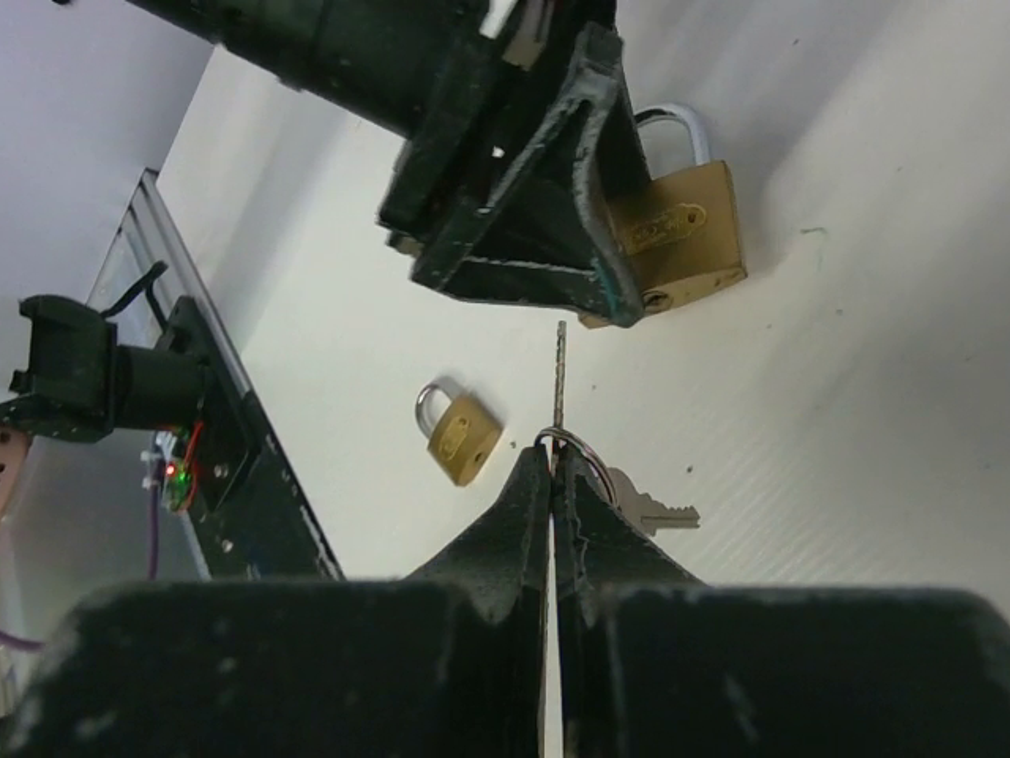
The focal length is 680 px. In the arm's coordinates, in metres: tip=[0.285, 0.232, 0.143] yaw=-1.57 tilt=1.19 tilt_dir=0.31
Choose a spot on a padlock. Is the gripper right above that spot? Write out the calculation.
Padlock: at (463, 435)
Where the gripper would land: (773, 484)
Gap right in the image ≈ -0.154 m
Gap up in the image ≈ 0.029 m
Image right, in the arm's axes = (cos(yaw), sin(yaw)) = (cos(-1.57), sin(-1.57)) = (0.001, -1.000)
Image up, in the arm's axes = (-sin(yaw), cos(yaw)) = (1.000, 0.001)
Move = gap right · image right + gap up · image up = -0.154 · (0.001, -1.000) + 0.029 · (1.000, 0.001) = (0.029, 0.154) m
Goal = tip + move = (0.285, 0.232) + (0.029, 0.154) = (0.314, 0.386) m
Distance to move = √(0.029² + 0.154²) = 0.157 m
Lined up (within 0.02 m)? 0.157 ≥ 0.02, so no
